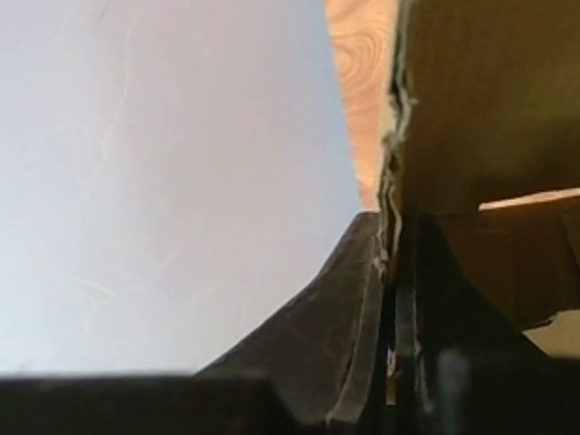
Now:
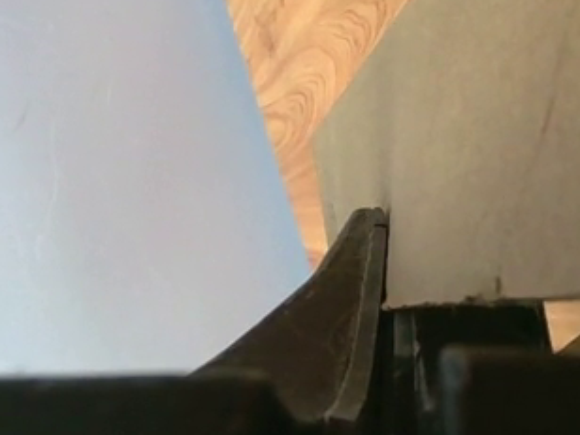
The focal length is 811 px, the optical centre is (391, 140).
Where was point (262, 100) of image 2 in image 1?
[334, 31]
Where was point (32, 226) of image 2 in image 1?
[102, 121]
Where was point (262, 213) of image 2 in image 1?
[320, 137]
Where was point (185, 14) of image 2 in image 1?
out of view
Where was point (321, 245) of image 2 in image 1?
[371, 181]
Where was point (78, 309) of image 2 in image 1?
[136, 205]
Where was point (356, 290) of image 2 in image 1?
on the gripper
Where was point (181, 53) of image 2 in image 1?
out of view
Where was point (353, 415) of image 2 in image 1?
on the gripper
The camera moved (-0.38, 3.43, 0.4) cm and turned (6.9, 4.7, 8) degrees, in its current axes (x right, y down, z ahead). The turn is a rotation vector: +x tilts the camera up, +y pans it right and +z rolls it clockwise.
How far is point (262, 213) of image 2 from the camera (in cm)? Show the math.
In image 1: (320, 137)
Lens distortion: small
Without the rotation = (320, 137) rotated by (-6.9, -4.7, -8) degrees = (259, 250)
Shift in y = 250 - 213 = 37 px
Pixels from centre = 250 - 140 = 110 px
Depth = (focal length * move down - pixels from centre * move ahead) / shift = (811 * 3.43 - 110 * 0.4) / 37 = (2781.73 - 44) / 37 = 2737.73 / 37 = 74.0 cm
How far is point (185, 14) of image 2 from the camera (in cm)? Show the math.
In image 1: out of view, so can't triangulate
Estimated depth ≈ 74.9 cm
